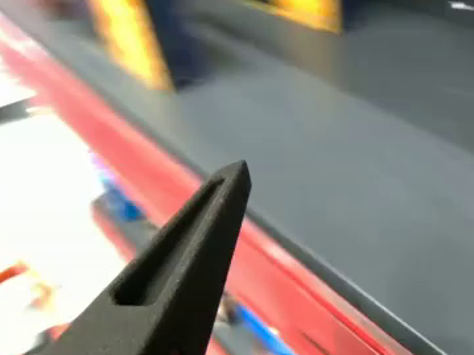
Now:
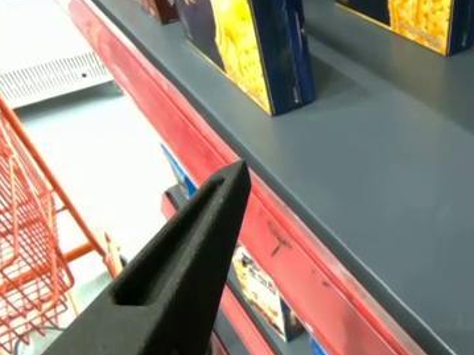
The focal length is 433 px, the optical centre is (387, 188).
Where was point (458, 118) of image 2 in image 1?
[342, 84]
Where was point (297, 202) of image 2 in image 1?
[193, 162]
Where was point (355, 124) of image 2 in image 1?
[249, 96]
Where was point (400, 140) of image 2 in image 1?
[288, 106]
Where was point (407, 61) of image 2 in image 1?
[300, 41]
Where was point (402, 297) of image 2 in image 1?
[280, 223]
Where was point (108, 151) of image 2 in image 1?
[28, 170]
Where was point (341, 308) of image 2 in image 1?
hidden
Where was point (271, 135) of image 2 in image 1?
[170, 110]
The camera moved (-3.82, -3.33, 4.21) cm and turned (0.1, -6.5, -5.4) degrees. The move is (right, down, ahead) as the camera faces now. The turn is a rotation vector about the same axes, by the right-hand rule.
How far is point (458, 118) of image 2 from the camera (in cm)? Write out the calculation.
Same point in image 1: (342, 84)
Lens distortion: small
Without the rotation = (342, 84) rotated by (-0.1, 6.5, 5.4) degrees = (401, 84)
Parallax in x = 401 − 458 = -57 px
Pixels from centre = 401 − 387 = 14 px
Depth = (focal length × move right − pixels from centre × move ahead) ÷ parallax = (433 × (-3.82) − 14 × 4.21) ÷ (-57) = (-1654.06 − 58.94) ÷ (-57) = -1713 ÷ (-57) = 30.1 cm
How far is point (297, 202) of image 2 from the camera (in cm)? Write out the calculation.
Same point in image 1: (193, 162)
Lens distortion: small
Without the rotation = (193, 162) rotated by (-0.1, 6.5, 5.4) degrees = (252, 149)
Parallax in y = 149 − 202 = -53 px
Pixels from centre = 149 − 188 = -39 px
Depth = (focal length × move down − pixels from centre × move ahead) ÷ parallax = (433 × (-3.33) − (-39) × 4.21) ÷ (-53) = (-1441.89 − (-164.19)) ÷ (-53) = -1277.7 ÷ (-53) = 24.1 cm
